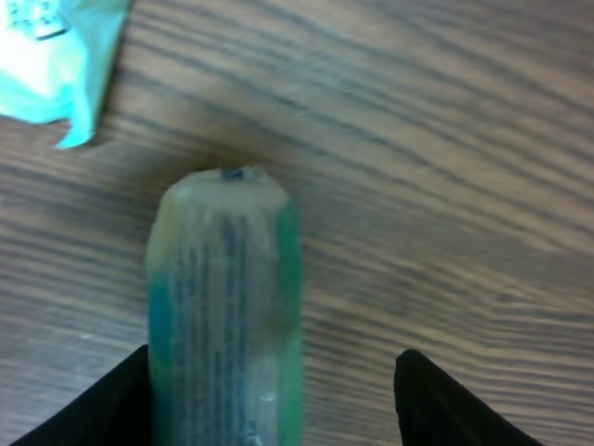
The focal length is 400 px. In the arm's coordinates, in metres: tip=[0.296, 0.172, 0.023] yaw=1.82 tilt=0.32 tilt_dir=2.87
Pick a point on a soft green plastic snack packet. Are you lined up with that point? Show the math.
Soft green plastic snack packet: pixel (10, 57)
Going straight down, the gripper lands at: (290, 368)
Offset right in the picture ~ -0.059 m
Offset up in the picture ~ 0.071 m
Picture right, in the arm's axes = (cos(yaw), sin(yaw)) = (cos(1.82), sin(1.82)) = (-0.247, 0.969)
Picture up, in the arm's axes = (-sin(yaw), cos(yaw)) = (-0.969, -0.247)
Move = offset right * picture right + offset up * picture up = -0.059 * (-0.247, 0.969) + 0.071 * (-0.969, -0.247) = (-0.054, -0.075) m
Target = tip + move = (0.296, 0.172) + (-0.054, -0.075) = (0.242, 0.097) m
Length of the move = sqrt((-0.054)**2 + (-0.075)**2) = 0.092 m
Lined up (within 0.02 m)? 0.092 >= 0.02, so no
